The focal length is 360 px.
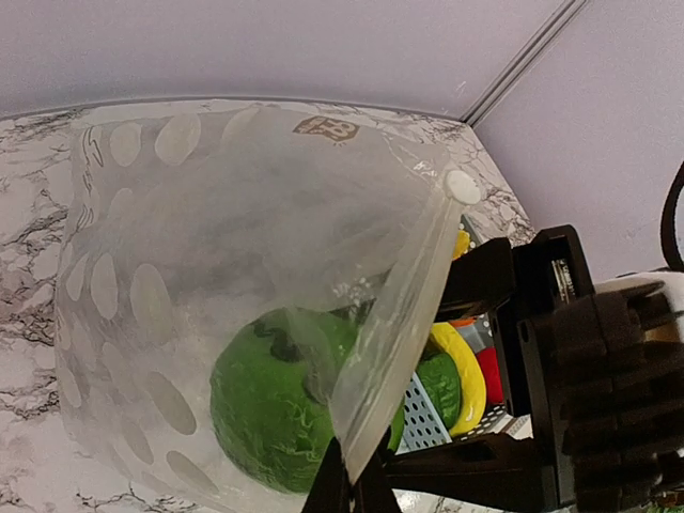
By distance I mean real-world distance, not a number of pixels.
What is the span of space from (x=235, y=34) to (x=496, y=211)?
1.864 ft

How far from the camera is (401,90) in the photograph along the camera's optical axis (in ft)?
2.210

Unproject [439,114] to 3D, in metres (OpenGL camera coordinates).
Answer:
(0.216, 0.353, -0.790)

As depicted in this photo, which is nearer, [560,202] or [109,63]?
[109,63]

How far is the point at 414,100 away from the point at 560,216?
0.411 m

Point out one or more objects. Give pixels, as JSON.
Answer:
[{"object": "green fruit", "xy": [267, 412]}, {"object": "zipper strip", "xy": [412, 289]}]

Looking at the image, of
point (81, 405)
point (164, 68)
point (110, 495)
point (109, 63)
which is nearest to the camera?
point (110, 495)

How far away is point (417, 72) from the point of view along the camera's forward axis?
2.106 ft

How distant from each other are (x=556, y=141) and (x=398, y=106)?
36.2 centimetres

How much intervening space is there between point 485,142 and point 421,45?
35.0cm

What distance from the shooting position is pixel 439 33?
1.847 ft

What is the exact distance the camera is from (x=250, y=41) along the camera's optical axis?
45.4cm

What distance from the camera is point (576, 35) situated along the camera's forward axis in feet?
1.859

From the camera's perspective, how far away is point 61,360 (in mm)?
258

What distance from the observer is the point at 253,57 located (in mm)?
482

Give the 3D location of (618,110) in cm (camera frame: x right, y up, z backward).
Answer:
(54.4, 30.9, -54.2)

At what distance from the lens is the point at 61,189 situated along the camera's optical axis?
32.7 centimetres

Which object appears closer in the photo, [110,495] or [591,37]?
[110,495]
